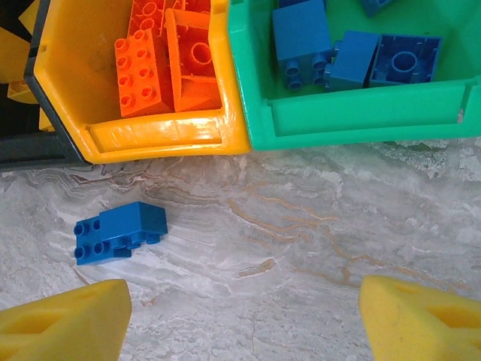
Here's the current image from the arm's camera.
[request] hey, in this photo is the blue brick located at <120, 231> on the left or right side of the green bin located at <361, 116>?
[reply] Left.
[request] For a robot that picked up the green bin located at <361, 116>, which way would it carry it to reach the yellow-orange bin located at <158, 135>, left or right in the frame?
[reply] Left.
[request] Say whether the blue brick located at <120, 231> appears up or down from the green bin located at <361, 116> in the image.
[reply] Down.
